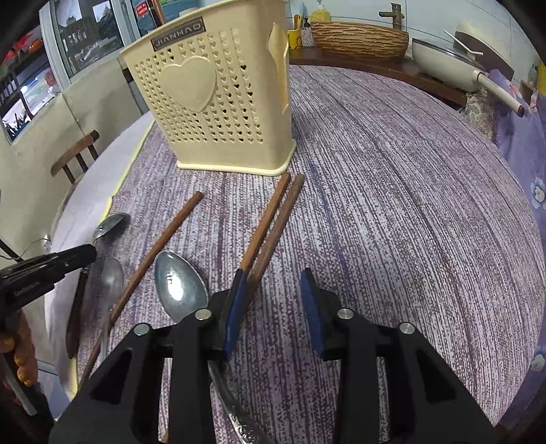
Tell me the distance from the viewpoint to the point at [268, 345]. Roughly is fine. About 0.11 m
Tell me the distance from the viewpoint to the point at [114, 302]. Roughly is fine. About 0.13 m
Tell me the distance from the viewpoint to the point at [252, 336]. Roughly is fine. About 0.11 m
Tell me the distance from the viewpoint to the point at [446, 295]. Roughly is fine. About 0.10 m
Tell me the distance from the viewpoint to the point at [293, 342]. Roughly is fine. About 0.11 m
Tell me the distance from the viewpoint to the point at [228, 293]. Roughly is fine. About 0.10 m
